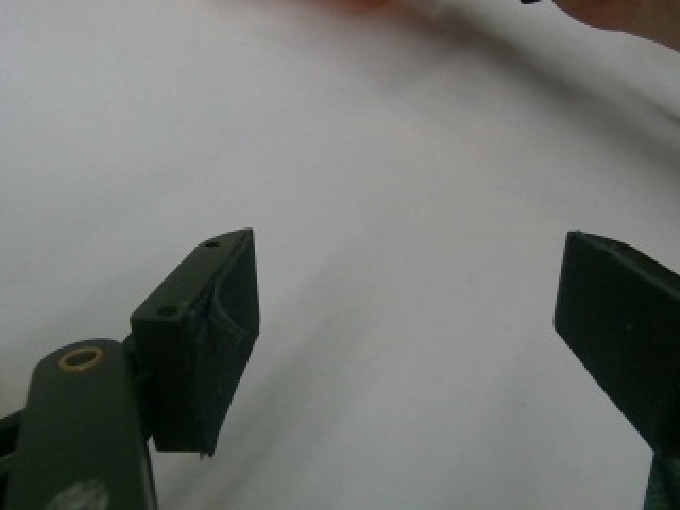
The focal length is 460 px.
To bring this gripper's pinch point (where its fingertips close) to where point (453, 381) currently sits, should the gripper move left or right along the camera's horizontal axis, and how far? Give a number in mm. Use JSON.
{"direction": "right", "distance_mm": 26}

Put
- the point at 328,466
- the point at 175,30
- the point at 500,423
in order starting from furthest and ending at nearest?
the point at 175,30, the point at 500,423, the point at 328,466

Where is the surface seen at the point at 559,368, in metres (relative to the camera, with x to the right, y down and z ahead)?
(0.087, 0.045, 0.178)

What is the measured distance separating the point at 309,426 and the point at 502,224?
132 mm

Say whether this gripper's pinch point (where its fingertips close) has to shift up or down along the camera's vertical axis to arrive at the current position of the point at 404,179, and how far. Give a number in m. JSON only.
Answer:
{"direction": "up", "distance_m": 0.037}

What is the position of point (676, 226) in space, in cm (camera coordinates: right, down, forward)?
(19.3, -1.6, 25.3)

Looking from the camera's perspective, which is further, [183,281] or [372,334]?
[372,334]

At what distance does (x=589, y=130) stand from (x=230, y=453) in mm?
277

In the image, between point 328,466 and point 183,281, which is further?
point 328,466

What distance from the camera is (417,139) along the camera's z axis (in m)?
0.233

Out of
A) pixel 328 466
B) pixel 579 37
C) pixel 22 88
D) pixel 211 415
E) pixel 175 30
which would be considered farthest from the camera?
pixel 579 37

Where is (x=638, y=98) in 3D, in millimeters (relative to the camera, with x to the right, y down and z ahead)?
(218, -114, 324)

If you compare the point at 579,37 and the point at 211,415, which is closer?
the point at 211,415

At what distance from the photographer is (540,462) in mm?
154

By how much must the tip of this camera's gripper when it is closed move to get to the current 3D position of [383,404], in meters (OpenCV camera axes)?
(-0.001, 0.047, 0.040)

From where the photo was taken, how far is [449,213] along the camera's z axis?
0.209 m

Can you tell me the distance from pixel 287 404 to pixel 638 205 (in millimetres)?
230

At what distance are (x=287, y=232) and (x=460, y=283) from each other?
7.3cm

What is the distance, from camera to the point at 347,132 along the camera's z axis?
0.724 feet

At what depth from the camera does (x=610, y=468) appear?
0.523ft

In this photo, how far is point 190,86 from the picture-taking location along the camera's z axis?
0.209 m

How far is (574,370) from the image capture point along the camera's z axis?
0.179 m

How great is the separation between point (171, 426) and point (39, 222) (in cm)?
11.3

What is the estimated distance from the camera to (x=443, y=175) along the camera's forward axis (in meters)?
0.223

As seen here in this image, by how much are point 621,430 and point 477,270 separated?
81 millimetres

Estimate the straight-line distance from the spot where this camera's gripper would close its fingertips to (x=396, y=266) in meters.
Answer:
0.073

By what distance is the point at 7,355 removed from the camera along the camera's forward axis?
129 millimetres
